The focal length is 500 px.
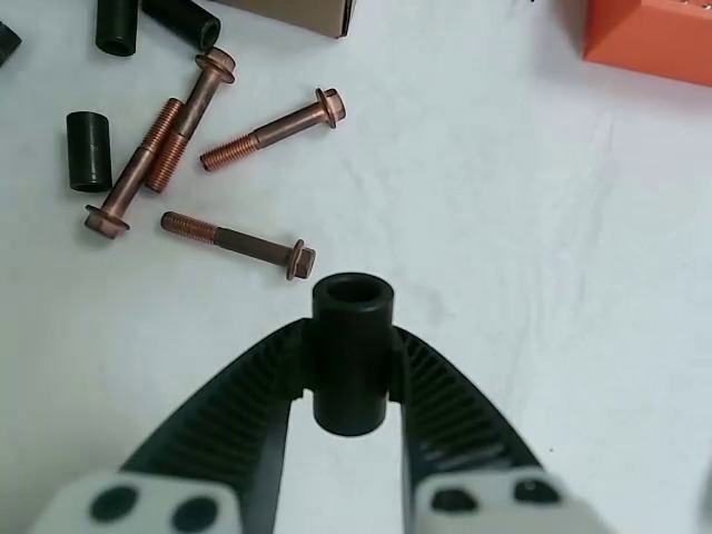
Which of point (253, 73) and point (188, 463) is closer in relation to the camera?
point (188, 463)

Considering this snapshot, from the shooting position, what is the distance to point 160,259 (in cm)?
24.2

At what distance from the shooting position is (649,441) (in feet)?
0.839

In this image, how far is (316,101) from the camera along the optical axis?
24.5 cm

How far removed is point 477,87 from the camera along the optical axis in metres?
0.266

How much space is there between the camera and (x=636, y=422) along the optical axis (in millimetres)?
256

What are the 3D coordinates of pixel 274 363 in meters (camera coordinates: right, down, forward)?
(-0.022, 0.023, 0.119)

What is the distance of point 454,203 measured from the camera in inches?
10.17

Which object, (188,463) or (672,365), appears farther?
(672,365)

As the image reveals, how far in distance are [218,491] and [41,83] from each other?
0.822ft

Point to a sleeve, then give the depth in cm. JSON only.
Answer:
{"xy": [352, 373], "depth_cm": 12.9}

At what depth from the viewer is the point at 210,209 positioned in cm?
24.7

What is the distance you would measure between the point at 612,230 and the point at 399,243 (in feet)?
0.373

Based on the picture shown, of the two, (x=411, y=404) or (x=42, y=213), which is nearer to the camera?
(x=411, y=404)

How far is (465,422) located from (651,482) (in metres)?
0.215

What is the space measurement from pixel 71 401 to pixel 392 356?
17.8 centimetres

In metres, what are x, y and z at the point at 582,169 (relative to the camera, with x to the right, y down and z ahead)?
(0.115, -0.052, 0.267)

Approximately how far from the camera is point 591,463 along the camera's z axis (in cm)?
25.1
